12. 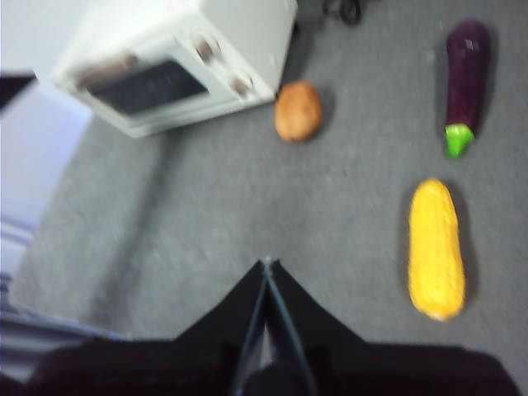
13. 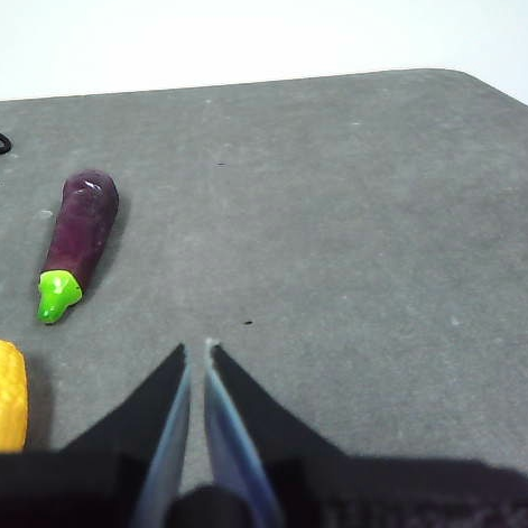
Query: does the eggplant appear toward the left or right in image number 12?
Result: right
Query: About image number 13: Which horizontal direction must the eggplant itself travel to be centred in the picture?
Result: right
